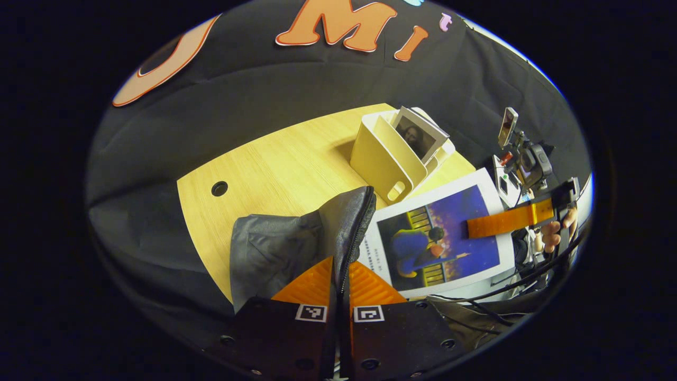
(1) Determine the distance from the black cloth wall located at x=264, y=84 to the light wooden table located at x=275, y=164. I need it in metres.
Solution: 0.28 metres
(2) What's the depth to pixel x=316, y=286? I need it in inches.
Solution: 4 inches
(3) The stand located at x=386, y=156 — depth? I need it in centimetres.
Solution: 39 centimetres
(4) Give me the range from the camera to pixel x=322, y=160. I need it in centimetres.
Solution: 53 centimetres
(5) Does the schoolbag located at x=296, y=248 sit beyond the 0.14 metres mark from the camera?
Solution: yes
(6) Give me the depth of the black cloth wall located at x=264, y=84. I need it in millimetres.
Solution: 342 millimetres
